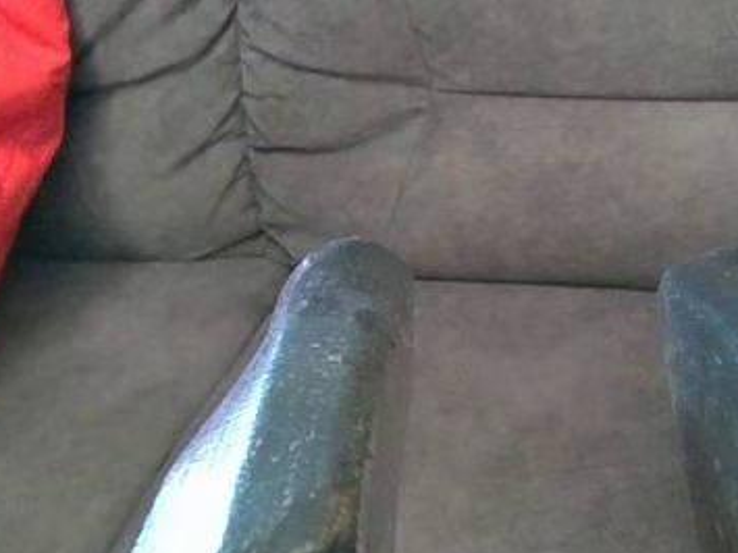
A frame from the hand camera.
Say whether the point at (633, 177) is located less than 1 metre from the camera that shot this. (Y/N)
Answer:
Y
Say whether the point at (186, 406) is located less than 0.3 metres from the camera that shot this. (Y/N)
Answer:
N
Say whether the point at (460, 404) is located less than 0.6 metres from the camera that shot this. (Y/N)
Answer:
Y
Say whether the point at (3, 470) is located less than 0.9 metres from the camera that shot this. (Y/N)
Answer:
Y
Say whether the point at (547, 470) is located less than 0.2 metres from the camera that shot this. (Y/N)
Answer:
N
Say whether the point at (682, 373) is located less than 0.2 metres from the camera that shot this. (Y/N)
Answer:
Y
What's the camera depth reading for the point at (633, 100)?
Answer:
0.484 metres
